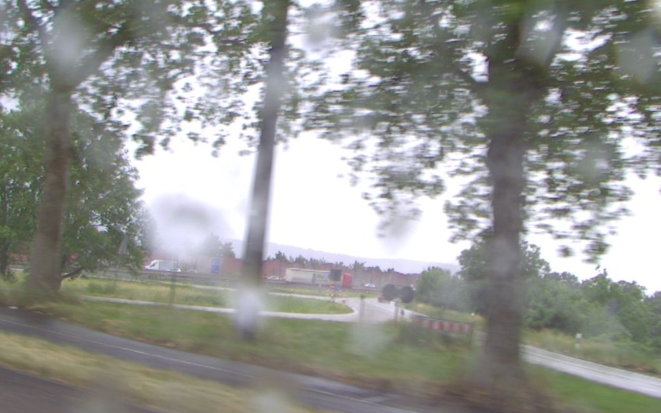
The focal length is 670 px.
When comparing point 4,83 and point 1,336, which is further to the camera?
point 4,83

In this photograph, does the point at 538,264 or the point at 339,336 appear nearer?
the point at 339,336

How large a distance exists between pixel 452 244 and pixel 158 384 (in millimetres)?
11559

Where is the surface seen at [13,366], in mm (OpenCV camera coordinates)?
(-3739, 1812, 7685)

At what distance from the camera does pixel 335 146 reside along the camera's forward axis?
8597 millimetres

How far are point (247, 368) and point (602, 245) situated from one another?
22.3 ft

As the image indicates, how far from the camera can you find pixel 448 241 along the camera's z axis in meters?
17.5

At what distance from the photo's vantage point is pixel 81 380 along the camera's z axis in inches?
282

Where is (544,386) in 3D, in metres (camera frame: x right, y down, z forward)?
(3.11, 2.51, 9.50)

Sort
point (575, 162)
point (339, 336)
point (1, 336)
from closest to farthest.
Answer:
point (1, 336) → point (575, 162) → point (339, 336)

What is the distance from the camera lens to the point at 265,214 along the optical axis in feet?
47.9

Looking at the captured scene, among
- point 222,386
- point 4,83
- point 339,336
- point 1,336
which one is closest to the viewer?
point 222,386

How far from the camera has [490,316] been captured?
986 cm

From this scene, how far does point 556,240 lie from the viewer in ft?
39.1

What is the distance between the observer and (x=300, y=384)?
374 inches

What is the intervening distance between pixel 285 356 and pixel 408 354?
653 centimetres

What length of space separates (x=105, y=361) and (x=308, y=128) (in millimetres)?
3989

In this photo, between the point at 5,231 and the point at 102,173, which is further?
the point at 5,231

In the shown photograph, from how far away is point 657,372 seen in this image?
89.2 ft

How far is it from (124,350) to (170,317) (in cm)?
838

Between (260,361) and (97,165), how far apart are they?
9.77 metres

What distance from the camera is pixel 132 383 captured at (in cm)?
710

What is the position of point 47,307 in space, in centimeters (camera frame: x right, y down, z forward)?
(-617, 214, 1437)
